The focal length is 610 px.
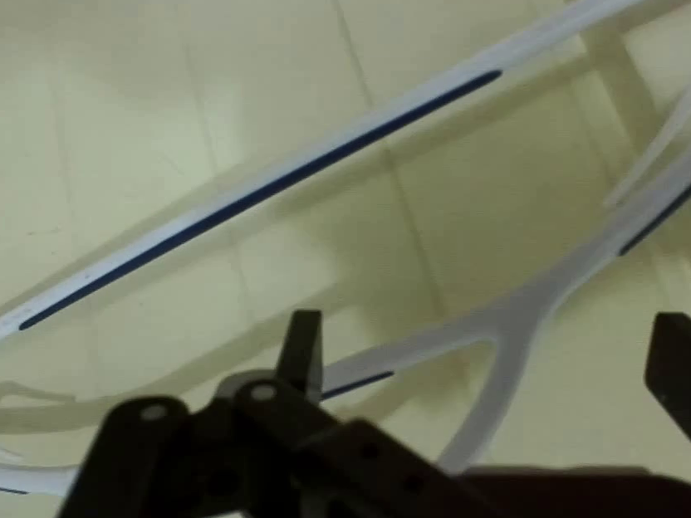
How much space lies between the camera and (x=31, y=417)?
30.1 centimetres

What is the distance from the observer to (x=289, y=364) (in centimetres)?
12.9

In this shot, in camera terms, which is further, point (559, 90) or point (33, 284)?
point (33, 284)

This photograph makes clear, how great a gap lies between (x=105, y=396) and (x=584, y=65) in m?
0.261

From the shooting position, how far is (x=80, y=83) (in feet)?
1.113

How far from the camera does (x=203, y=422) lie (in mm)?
114

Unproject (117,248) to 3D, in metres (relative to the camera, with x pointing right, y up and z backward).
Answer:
(-0.113, 0.005, -0.307)

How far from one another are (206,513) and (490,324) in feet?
0.491

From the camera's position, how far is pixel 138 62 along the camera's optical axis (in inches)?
13.01

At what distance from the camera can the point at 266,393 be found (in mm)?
114

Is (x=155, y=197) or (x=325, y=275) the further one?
(x=155, y=197)

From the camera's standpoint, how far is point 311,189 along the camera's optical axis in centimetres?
28.2

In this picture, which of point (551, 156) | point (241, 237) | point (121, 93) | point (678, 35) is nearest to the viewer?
point (678, 35)

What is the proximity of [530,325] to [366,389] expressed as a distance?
0.073m

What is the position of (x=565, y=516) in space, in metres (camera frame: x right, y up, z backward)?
(0.031, -0.037, -0.085)

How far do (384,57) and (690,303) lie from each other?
0.554 ft

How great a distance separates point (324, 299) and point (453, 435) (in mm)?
79

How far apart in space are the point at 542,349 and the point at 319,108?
0.491 ft

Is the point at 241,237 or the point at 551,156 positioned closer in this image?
the point at 551,156

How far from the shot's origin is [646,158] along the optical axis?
0.739 ft

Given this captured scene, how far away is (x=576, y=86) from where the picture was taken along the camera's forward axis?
25.3cm

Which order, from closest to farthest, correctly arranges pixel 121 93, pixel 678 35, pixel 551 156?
1. pixel 678 35
2. pixel 551 156
3. pixel 121 93

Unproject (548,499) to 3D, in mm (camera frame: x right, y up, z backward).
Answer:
(30, -36, -88)
